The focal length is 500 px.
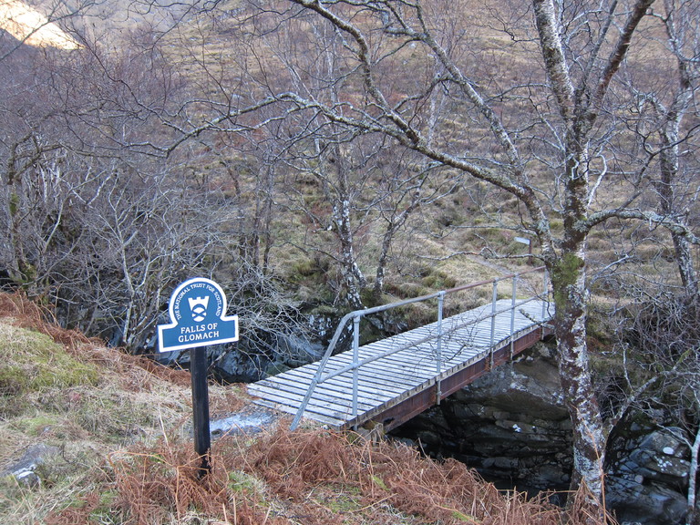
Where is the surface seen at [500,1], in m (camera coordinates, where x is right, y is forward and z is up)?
(3.48, 11.43, 6.02)

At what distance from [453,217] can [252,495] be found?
1956 centimetres

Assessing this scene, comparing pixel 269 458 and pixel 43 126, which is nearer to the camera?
pixel 269 458

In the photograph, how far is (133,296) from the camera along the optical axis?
9102mm

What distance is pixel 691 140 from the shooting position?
13656 mm

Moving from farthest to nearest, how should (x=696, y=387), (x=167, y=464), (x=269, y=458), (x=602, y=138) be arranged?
(x=696, y=387), (x=602, y=138), (x=269, y=458), (x=167, y=464)

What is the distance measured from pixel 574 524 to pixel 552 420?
19.6ft

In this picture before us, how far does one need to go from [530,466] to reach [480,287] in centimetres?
674

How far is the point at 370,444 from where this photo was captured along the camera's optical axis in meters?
4.61

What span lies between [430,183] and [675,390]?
13838 mm

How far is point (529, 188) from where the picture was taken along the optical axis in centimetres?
560

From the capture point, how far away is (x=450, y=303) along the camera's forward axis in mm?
13828

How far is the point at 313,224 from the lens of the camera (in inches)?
782

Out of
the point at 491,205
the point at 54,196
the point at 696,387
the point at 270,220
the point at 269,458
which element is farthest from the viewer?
the point at 491,205

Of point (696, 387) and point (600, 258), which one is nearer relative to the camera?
point (696, 387)

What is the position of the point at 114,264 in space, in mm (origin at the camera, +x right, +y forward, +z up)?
(-4795, 10086, -46)

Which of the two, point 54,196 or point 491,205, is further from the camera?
point 491,205

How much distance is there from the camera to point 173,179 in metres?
13.1

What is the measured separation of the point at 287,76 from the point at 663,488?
13.5 m

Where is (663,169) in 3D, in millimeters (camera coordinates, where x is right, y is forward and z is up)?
(5379, 8516, 1605)

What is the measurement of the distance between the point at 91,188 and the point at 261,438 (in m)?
9.85

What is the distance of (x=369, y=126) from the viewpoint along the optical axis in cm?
526

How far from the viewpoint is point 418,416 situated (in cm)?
998
